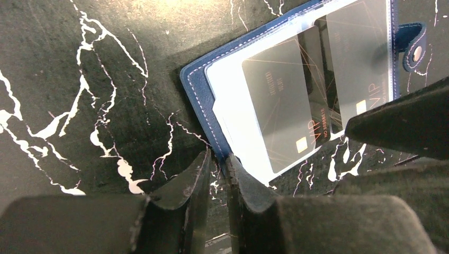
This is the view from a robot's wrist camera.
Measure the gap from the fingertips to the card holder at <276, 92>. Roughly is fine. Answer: Around 2 in
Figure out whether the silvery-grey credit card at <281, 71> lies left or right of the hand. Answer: Right
